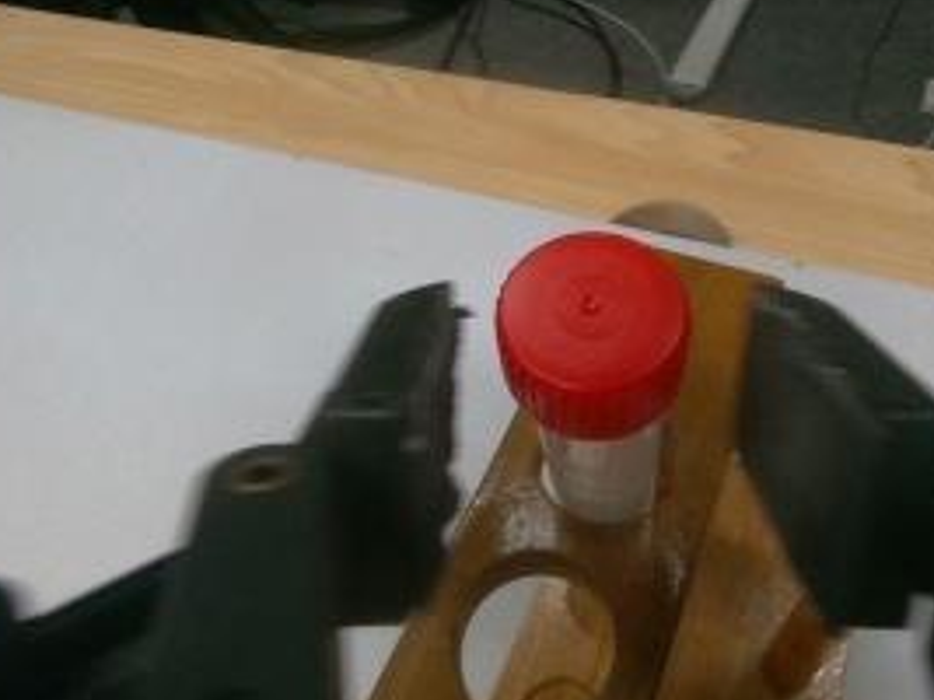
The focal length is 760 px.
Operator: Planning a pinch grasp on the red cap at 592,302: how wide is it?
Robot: Looks like 1.9 cm.
